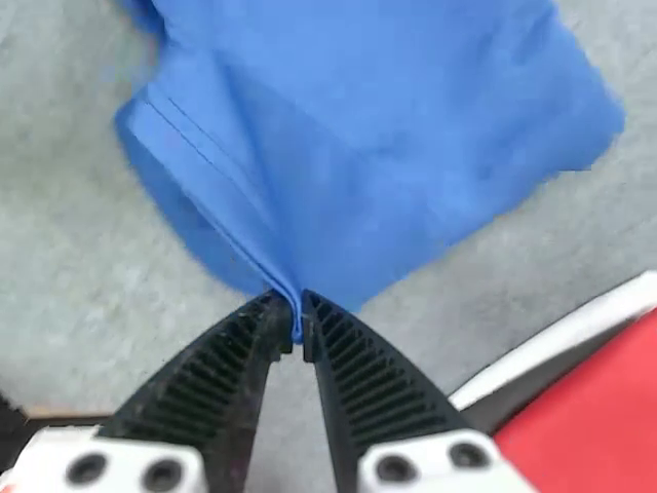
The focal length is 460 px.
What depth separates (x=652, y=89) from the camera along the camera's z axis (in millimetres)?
239

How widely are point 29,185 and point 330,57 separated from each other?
15.8cm

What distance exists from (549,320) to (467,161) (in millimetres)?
118

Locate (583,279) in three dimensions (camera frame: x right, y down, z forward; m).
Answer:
(0.150, 0.023, 0.269)

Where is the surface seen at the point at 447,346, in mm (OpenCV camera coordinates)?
(73, 62, 275)

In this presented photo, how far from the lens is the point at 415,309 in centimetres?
26.5

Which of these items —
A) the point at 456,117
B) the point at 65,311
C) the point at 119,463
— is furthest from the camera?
the point at 65,311

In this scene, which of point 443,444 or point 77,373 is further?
point 77,373

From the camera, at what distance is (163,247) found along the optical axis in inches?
9.59

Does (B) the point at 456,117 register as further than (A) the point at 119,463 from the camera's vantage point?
Yes

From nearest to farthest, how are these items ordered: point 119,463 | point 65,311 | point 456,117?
point 119,463 < point 456,117 < point 65,311

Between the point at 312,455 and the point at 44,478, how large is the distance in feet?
0.81

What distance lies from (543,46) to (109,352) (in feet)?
0.89

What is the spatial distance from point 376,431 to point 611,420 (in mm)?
209

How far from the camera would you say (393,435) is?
0.276 ft

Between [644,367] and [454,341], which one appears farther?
[454,341]

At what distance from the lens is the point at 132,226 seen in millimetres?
239

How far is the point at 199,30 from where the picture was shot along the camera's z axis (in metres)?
0.20

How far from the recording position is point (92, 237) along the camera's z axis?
0.24 m

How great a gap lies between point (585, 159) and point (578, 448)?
14.6 centimetres

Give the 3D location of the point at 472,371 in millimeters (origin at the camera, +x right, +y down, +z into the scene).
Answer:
(90, 79, 281)

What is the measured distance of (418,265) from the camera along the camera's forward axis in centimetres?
24.2

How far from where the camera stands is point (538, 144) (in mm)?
221
